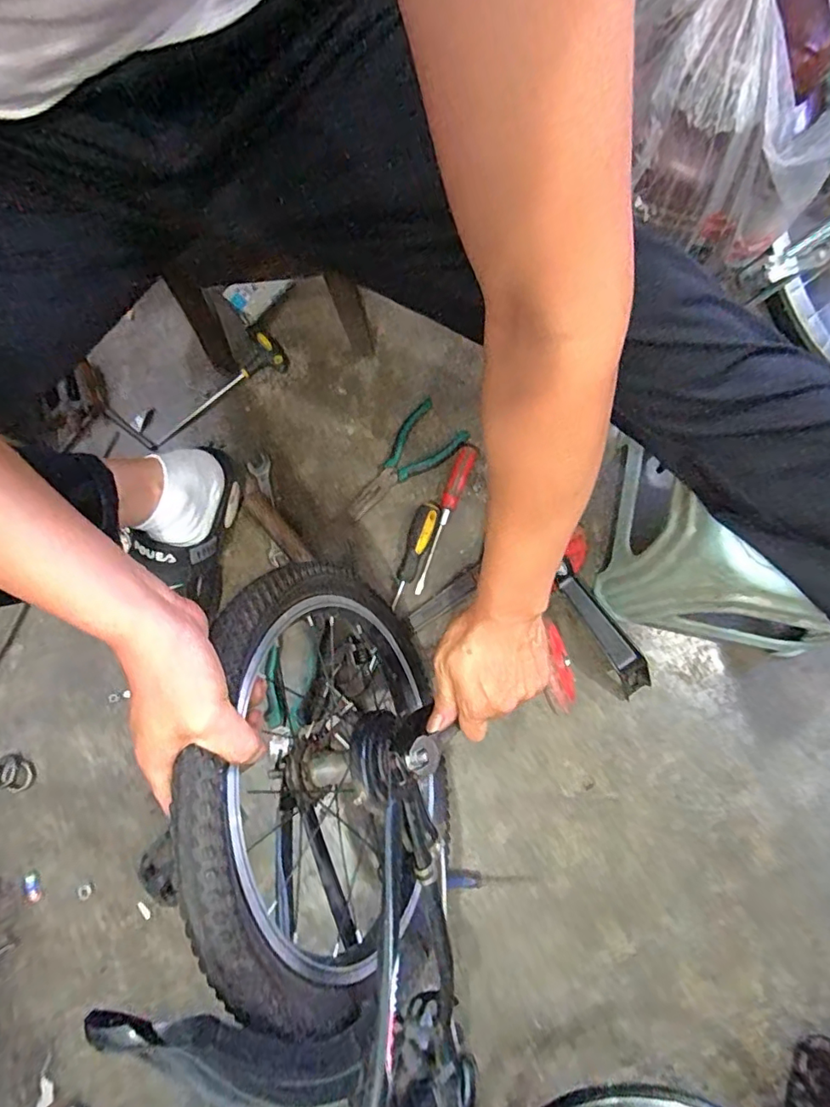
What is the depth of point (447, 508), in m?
0.690
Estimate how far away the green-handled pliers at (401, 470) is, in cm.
72.0
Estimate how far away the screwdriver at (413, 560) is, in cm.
70.0
